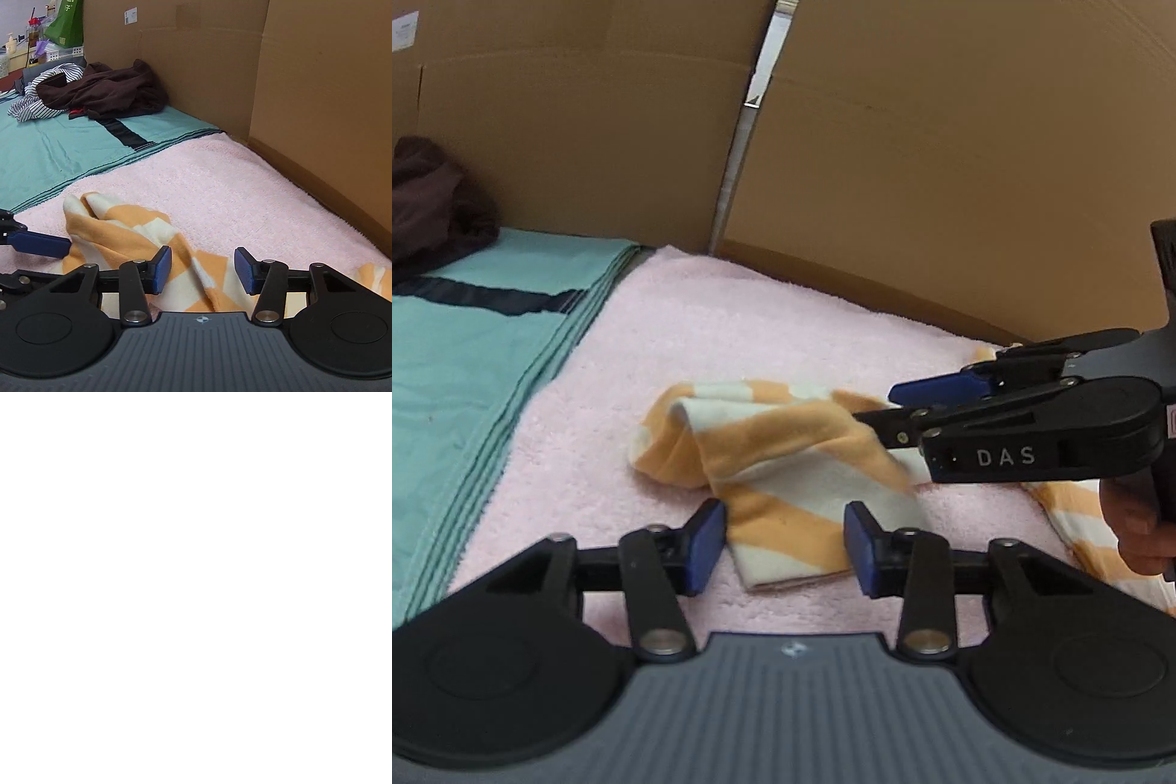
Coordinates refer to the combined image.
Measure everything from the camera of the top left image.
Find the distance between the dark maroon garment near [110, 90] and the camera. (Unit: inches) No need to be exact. 15 in
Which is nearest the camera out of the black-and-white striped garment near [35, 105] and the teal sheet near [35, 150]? the teal sheet
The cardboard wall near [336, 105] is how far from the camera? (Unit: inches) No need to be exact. 6 in
